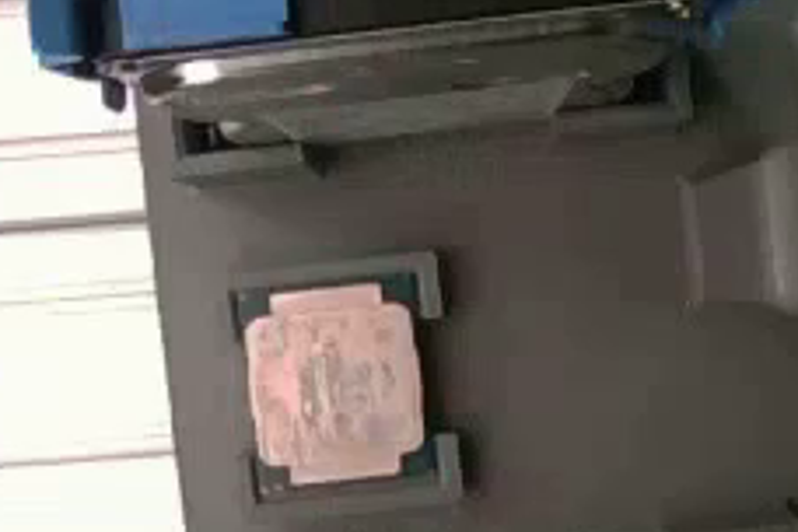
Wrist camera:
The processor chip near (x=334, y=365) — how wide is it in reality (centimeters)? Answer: 4.3cm
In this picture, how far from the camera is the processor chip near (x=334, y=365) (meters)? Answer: 0.342m
